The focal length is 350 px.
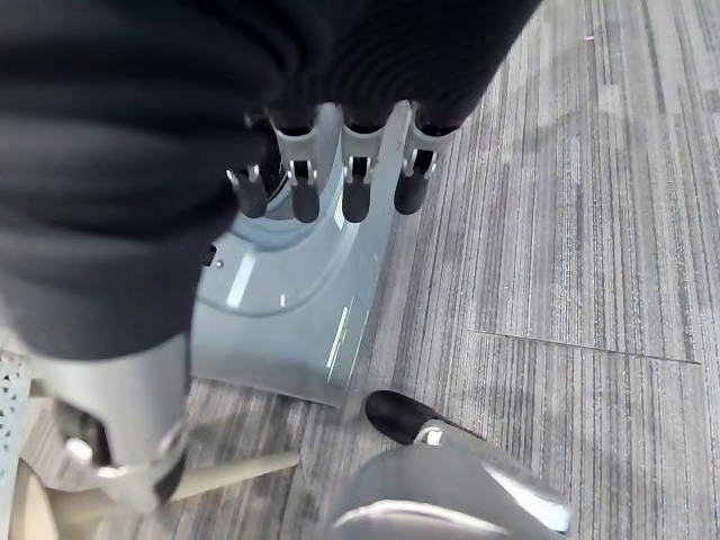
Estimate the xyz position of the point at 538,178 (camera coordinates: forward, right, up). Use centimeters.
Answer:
(62.0, 32.6, 19.6)

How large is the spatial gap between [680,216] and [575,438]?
1.206 feet

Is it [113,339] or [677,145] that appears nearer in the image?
[113,339]

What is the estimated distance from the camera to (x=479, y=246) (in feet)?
1.96

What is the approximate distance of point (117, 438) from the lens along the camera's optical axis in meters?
0.08

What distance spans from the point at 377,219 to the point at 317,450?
37.7 centimetres

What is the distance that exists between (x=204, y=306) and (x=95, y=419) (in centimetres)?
24.1

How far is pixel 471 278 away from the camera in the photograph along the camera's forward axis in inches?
22.81

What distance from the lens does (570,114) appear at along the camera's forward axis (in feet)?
2.15

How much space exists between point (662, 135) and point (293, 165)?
71.9 centimetres

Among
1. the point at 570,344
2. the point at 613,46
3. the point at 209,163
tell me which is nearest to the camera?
the point at 209,163

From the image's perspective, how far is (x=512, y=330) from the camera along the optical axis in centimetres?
53.0

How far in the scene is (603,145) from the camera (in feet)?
2.00

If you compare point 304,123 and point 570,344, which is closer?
point 304,123

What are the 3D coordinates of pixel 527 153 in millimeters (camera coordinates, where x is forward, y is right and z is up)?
(649, 321, 251)

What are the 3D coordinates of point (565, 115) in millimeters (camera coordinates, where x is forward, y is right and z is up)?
(656, 395, 325)

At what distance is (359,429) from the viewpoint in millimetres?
543

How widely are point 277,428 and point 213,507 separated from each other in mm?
159

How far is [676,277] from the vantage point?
497mm

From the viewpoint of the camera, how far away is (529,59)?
73.8 centimetres

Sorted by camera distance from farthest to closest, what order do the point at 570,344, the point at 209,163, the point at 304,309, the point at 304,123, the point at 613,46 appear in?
the point at 613,46 > the point at 570,344 > the point at 304,309 > the point at 304,123 > the point at 209,163

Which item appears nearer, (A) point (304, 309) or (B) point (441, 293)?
(A) point (304, 309)

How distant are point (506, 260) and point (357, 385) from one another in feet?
1.04
